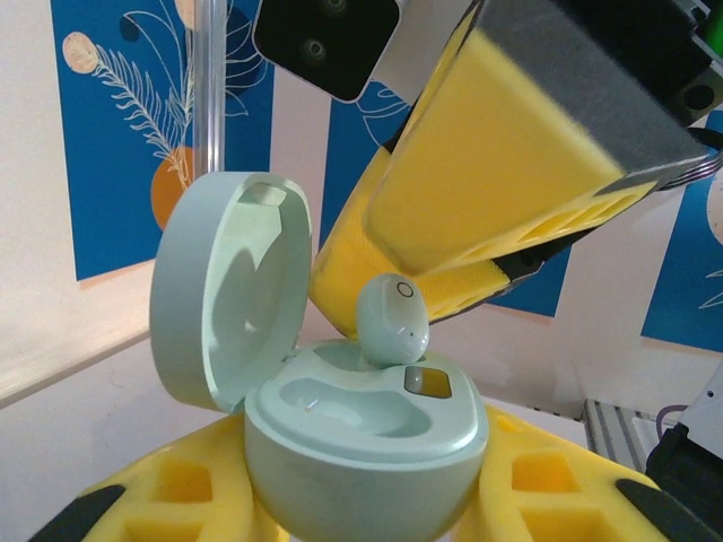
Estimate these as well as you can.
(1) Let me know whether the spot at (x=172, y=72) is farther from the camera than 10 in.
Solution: yep
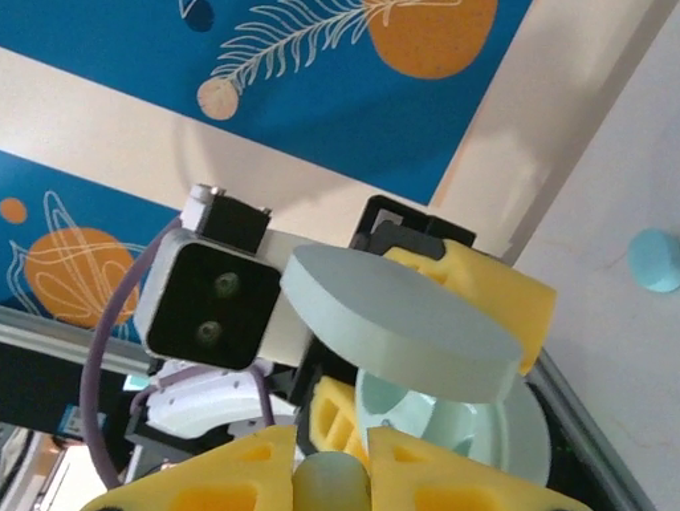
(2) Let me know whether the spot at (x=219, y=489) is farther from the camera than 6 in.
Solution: nope
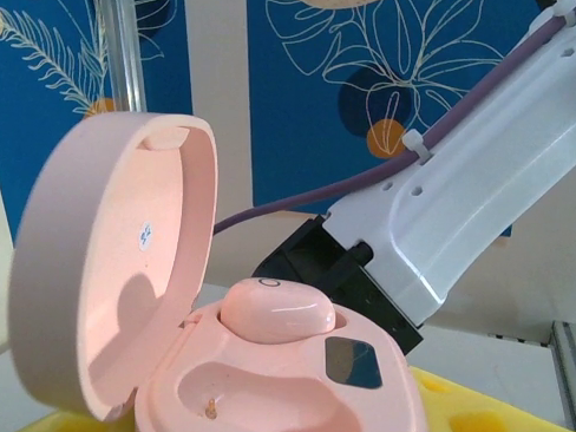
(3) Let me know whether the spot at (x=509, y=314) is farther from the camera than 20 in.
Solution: yep
